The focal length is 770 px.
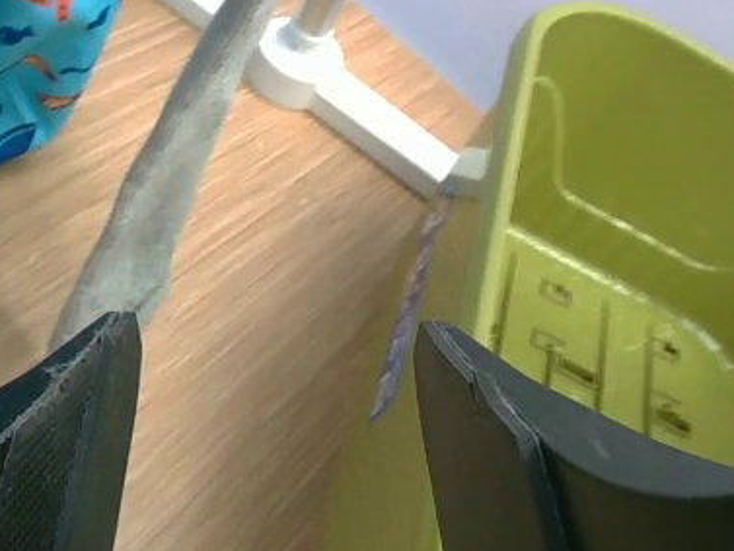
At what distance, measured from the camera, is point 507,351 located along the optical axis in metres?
0.419

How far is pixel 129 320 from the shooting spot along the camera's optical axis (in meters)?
0.143

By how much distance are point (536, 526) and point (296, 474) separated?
0.912 feet

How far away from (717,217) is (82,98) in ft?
1.172

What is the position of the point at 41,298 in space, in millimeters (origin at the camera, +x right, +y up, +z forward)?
(-150, -11, 340)

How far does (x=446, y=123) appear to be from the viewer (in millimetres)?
542

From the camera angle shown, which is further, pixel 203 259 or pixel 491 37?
pixel 491 37

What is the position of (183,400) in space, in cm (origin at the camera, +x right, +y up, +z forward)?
(-8.4, -5.7, 34.5)

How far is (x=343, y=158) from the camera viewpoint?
18.79 inches

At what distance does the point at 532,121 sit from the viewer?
405 millimetres

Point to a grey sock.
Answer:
(197, 127)

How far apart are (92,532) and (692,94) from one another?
1.187 ft

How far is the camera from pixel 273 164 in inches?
17.64

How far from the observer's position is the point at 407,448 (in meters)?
0.219

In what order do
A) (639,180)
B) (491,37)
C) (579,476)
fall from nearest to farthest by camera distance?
(579,476)
(639,180)
(491,37)

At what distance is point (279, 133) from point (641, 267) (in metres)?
0.231

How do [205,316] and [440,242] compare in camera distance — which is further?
[205,316]

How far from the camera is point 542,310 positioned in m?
0.445
